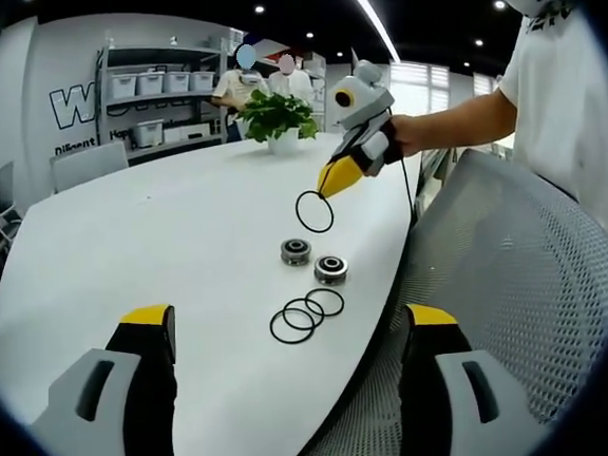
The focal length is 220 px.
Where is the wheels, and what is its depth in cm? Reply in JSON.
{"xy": [295, 251], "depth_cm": 29.3}
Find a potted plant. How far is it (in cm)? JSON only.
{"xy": [276, 117], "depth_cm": 90.4}
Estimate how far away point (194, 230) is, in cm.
36.9
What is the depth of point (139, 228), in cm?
36.4
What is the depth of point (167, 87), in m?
1.790
